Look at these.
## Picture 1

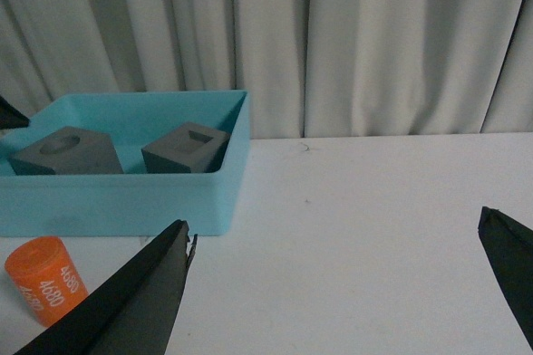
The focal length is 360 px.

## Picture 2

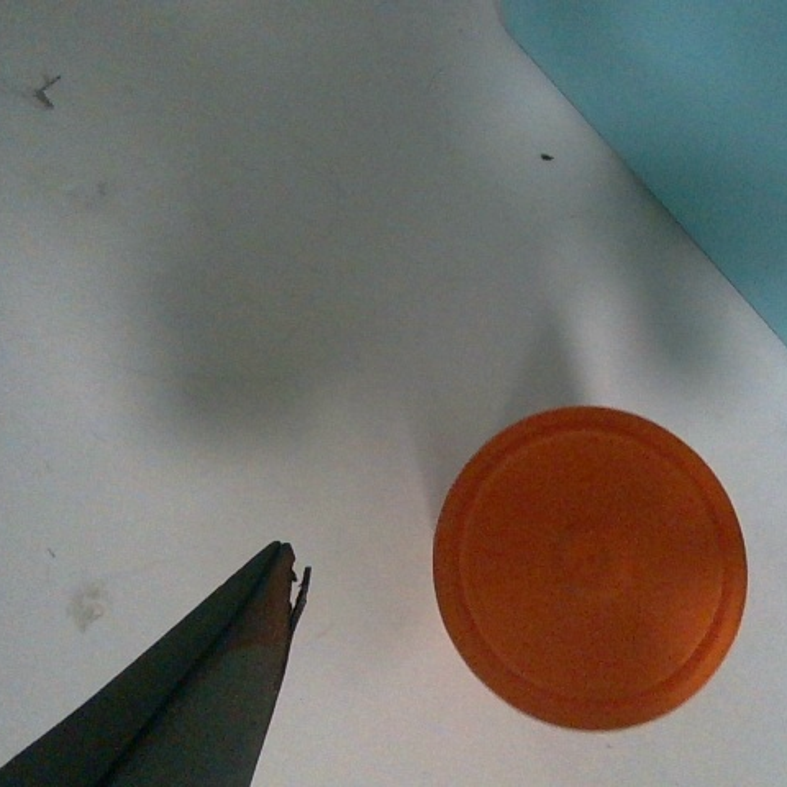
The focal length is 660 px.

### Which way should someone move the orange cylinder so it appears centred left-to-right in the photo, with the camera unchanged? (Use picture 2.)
left

